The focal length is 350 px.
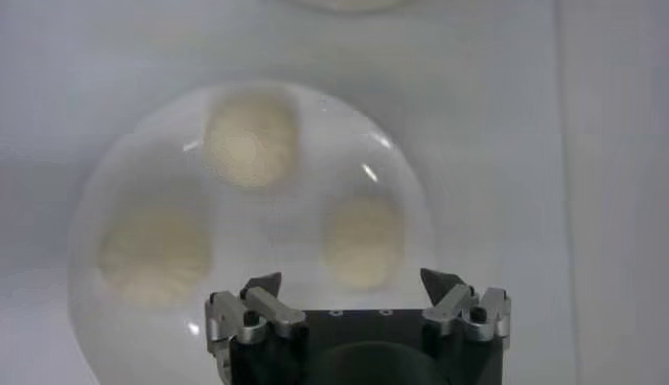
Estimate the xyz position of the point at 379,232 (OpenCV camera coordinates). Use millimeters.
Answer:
(43, 34, 345)

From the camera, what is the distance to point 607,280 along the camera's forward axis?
0.411 meters

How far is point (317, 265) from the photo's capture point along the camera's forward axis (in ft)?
1.081

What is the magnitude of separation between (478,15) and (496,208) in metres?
0.230

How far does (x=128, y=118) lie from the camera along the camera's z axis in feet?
0.980

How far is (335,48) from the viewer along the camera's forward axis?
355 millimetres

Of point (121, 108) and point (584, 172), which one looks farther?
point (584, 172)

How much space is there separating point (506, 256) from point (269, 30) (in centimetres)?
35.4

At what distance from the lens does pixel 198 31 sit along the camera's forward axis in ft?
1.049

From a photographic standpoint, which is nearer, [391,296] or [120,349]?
[120,349]

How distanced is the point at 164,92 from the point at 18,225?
0.516 ft

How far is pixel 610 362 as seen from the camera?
1.319ft

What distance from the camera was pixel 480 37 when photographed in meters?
0.404

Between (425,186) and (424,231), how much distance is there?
5.1 cm

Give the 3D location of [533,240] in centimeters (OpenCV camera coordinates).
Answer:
(23.3, 4.9, 40.6)

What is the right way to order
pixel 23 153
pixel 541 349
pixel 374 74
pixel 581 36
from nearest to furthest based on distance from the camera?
1. pixel 23 153
2. pixel 374 74
3. pixel 541 349
4. pixel 581 36

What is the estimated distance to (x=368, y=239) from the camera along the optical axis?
342 mm

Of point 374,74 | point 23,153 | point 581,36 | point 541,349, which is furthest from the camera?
point 581,36

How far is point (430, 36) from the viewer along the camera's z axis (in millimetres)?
387

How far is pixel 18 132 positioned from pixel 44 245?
94 millimetres

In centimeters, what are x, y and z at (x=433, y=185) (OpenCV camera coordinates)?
(10.4, -1.4, 37.4)

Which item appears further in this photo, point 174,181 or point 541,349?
point 541,349

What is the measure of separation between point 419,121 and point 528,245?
0.196m
